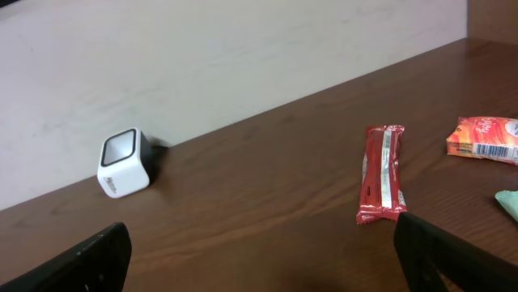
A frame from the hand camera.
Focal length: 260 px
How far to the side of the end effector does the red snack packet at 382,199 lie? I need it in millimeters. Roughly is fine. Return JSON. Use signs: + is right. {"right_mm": 135}
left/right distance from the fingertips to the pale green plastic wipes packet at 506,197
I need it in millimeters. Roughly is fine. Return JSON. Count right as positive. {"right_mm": 226}
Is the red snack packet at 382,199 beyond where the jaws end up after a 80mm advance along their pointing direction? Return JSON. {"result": true}
